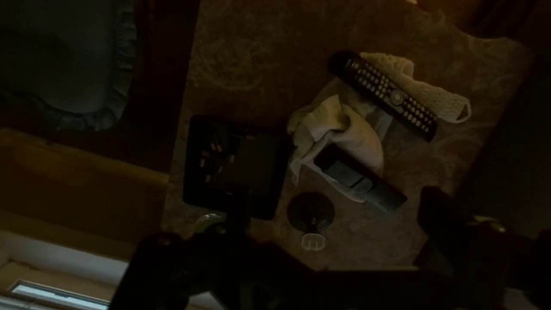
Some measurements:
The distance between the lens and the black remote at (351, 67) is 476mm.
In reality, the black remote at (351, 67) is 46mm wide.
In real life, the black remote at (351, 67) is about 213mm long.
